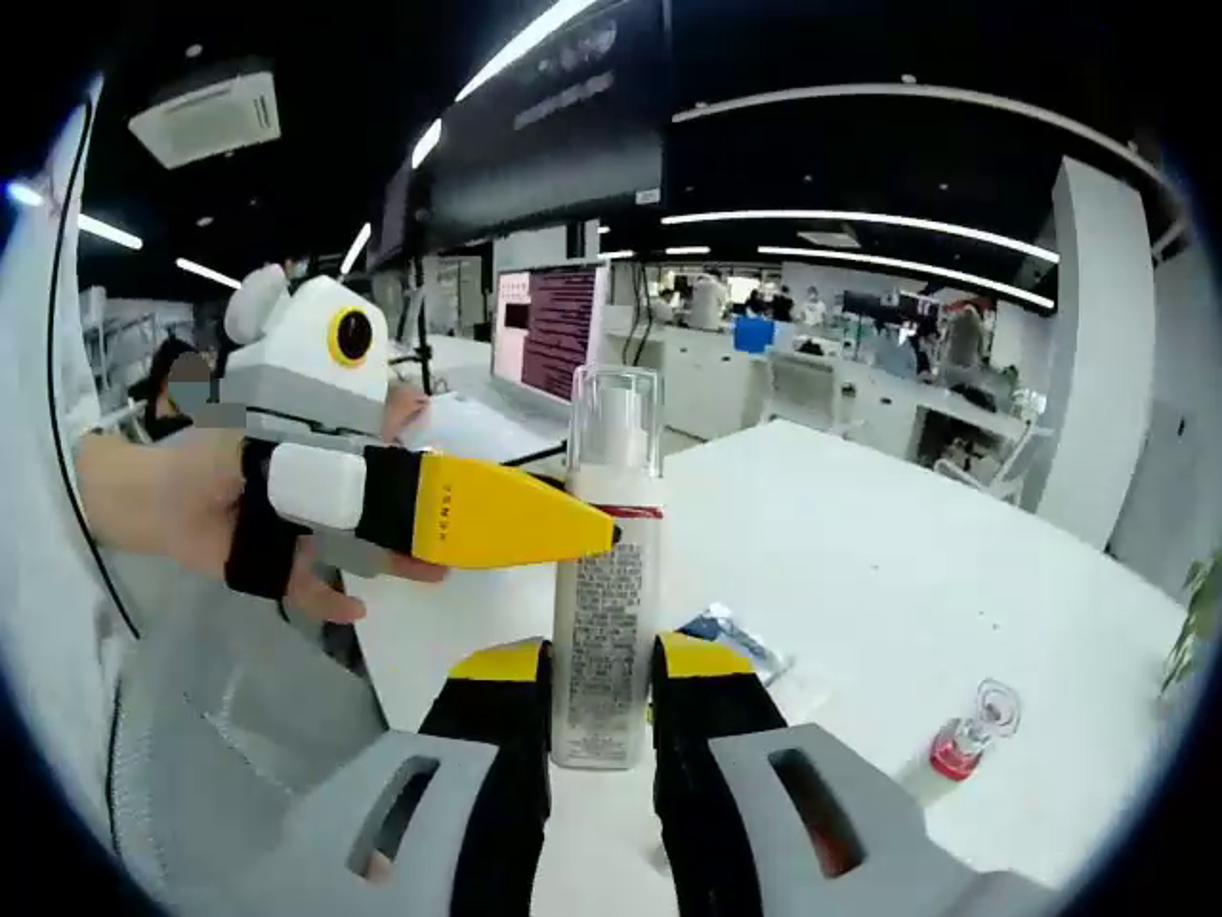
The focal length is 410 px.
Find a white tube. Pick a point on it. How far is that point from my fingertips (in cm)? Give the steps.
Where the fingertips would meet: at (636, 626), depth ~ 12.8 cm
White tube: at (604, 631), depth ~ 9.9 cm
Forward = object depth - fingertip depth = 9.9 - 12.8 = -2.9 cm
Right of the fingertips ~ -1.1 cm
Down from the fingertips ~ -1.1 cm
Straight-line distance = sqrt(forward**2 + right**2 + down**2) = sqrt((-2.9)**2 + (-1.1)**2 + (-1.1)**2) = 3.3 cm
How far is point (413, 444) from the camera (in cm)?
54.9
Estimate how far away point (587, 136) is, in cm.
38.0
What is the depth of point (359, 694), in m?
0.275
